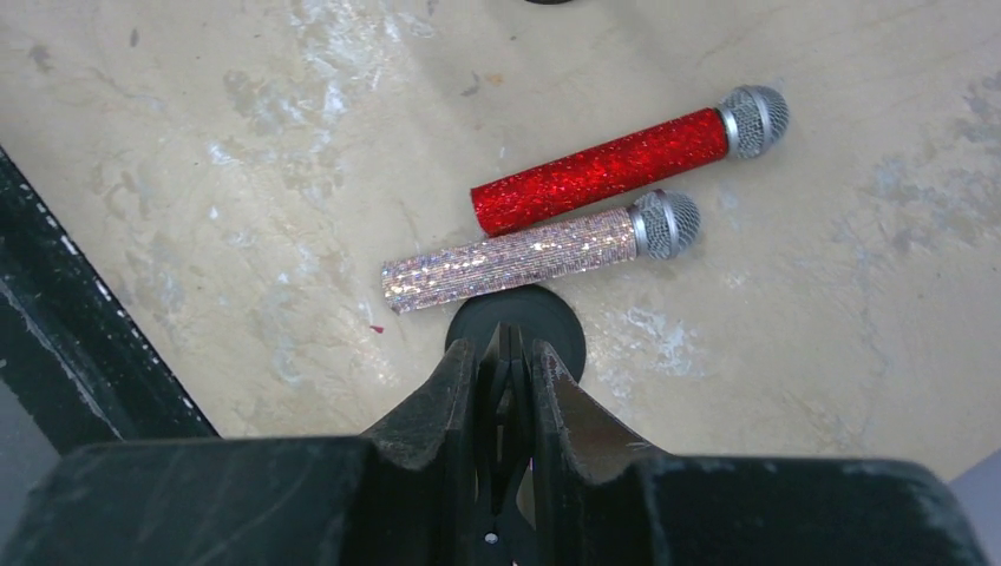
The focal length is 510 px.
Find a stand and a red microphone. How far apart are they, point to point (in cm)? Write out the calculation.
Stand: at (521, 309), depth ≈ 39.8 cm
Red microphone: at (602, 171), depth ≈ 36.7 cm
Gap in the image plane ≈ 11.6 cm
Depth gap = 39.8 − 36.7 = 3.1 cm
Total distance = √(gap in the image plane² + depth gap²) = √(11.6² + 3.1²) = 12.0 cm
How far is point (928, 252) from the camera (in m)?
0.396
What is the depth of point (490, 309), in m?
0.397
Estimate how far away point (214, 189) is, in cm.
40.8
